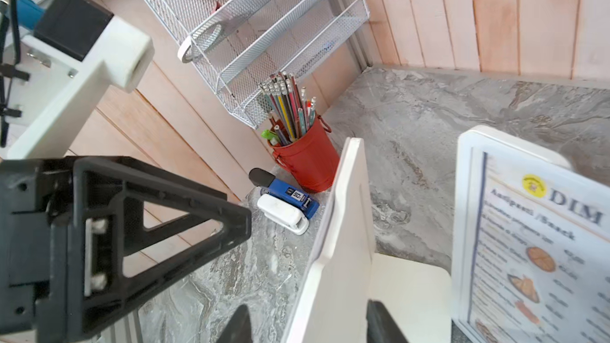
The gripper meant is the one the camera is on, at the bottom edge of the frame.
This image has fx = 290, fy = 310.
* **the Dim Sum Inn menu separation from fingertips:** 17 centimeters
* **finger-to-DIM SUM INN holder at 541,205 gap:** 15 centimeters
